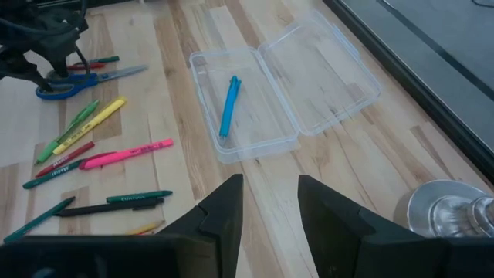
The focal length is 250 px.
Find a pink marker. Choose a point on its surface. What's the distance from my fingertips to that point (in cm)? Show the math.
Where the fingertips would meet: pixel (272, 184), depth ≈ 10.9 cm
Pink marker: pixel (102, 159), depth ≈ 37.0 cm
Forward = object depth − fingertip depth = 37.0 − 10.9 = 26.1 cm
Right of the fingertips ≈ -22.7 cm
Down from the fingertips ≈ 0.8 cm
Total distance = √(forward² + right² + down²) = √(26.1² + (-22.7)² + 0.8²) = 34.6 cm
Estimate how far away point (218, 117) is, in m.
0.421
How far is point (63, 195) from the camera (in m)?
0.349
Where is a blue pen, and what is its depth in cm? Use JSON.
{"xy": [235, 81], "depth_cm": 44.6}
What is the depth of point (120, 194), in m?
0.351
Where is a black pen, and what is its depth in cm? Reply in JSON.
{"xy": [143, 204], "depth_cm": 33.6}
